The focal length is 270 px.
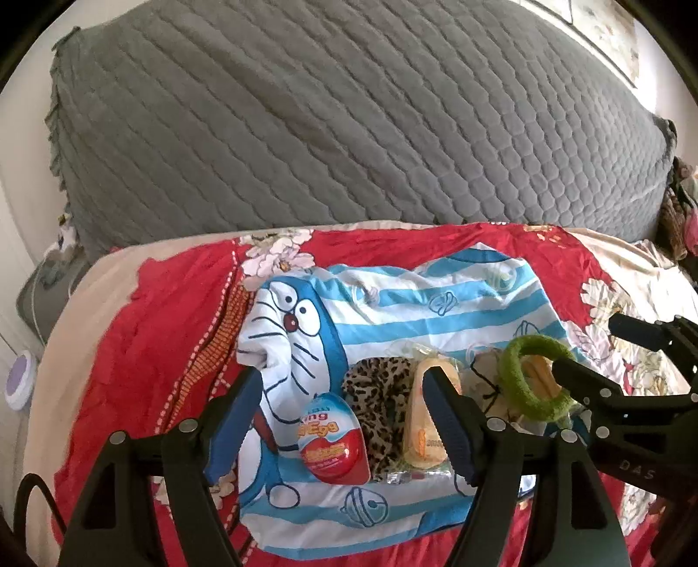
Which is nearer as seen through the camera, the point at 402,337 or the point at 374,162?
the point at 402,337

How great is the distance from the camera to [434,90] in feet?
1.096

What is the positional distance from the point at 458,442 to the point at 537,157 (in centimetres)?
61.2

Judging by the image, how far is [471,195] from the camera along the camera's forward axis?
454mm

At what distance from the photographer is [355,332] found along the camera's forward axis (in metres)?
0.274

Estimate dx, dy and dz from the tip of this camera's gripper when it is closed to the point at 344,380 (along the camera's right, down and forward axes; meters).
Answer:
(0.000, 0.037, 0.100)

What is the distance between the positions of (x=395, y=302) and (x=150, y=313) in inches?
11.69

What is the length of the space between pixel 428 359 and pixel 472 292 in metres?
0.113

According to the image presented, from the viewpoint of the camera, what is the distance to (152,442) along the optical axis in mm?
63

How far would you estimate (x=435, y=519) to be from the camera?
0.119m

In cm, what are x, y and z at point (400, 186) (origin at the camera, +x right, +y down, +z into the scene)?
(9.6, -19.6, 43.3)

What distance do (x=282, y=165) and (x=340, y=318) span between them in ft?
0.938

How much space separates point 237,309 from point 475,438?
27.2 cm

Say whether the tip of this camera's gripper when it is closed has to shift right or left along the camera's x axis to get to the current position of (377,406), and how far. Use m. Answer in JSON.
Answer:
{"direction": "right", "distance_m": 0.026}

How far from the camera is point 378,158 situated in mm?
403

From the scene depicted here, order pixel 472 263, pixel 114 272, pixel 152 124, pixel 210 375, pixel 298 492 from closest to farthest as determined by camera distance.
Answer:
pixel 298 492 → pixel 210 375 → pixel 472 263 → pixel 152 124 → pixel 114 272

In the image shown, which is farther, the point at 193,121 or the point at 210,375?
the point at 193,121

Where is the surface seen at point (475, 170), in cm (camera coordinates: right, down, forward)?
(24.7, -24.3, 42.6)

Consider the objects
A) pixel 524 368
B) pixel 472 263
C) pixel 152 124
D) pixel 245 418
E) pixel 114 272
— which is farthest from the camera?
pixel 114 272

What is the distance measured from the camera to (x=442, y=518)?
0.390 ft

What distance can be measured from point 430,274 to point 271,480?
0.248m

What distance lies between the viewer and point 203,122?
1.062ft

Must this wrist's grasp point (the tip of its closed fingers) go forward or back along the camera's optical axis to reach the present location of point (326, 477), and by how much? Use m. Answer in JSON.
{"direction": "forward", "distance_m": 0.028}

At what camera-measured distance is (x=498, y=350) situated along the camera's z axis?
0.726 feet

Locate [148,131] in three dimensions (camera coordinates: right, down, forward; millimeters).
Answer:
(-338, -289, 303)

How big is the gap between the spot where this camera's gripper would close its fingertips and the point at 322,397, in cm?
7.9

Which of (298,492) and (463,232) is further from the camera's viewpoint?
(463,232)
